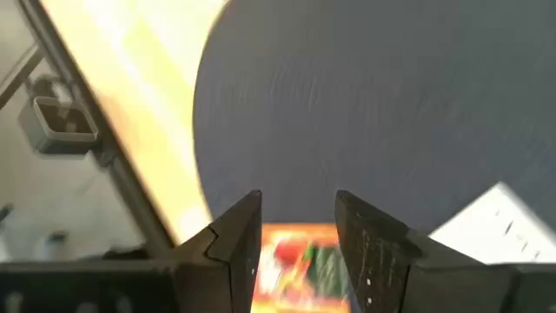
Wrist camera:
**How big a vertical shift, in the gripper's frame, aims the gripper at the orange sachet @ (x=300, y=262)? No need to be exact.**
For the arm to point straight at the orange sachet @ (x=300, y=262), its up/down shift in the gripper's own frame is 9 cm down.

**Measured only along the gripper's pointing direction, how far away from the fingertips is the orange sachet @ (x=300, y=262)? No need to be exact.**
The along-axis distance from the fingertips to the orange sachet @ (x=300, y=262) works out to 8 cm.

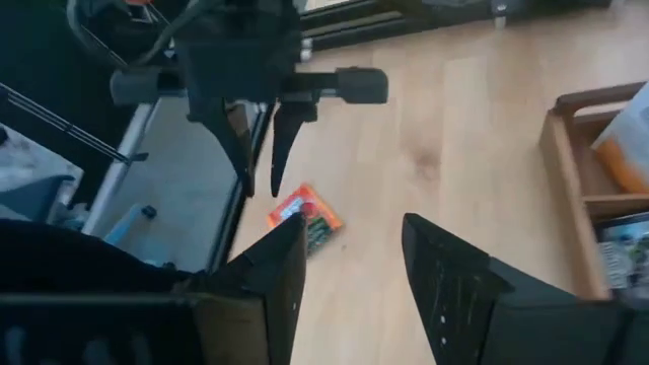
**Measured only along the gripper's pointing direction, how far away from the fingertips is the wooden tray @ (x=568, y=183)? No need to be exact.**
The along-axis distance from the fingertips to the wooden tray @ (x=568, y=183) works out to 13 cm.

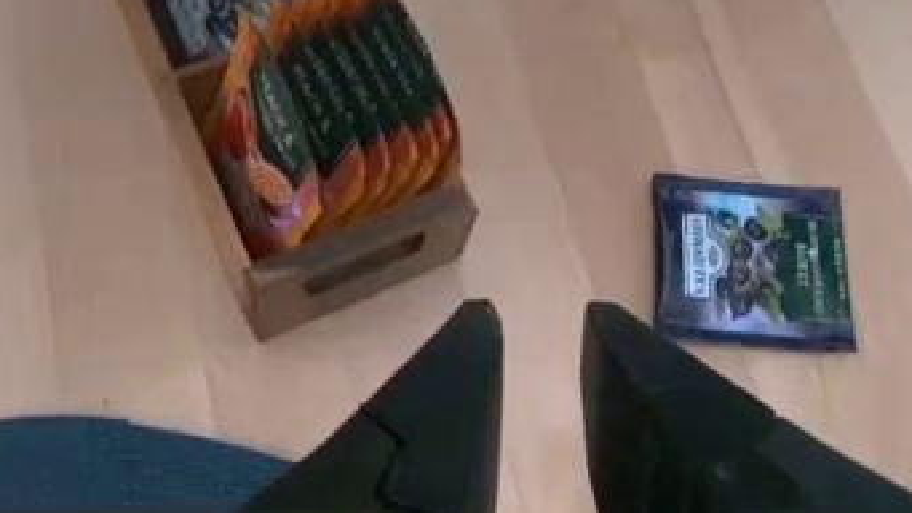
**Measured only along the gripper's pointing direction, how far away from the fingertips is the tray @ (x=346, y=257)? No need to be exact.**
The along-axis distance from the fingertips to the tray @ (x=346, y=257) works out to 15 cm.

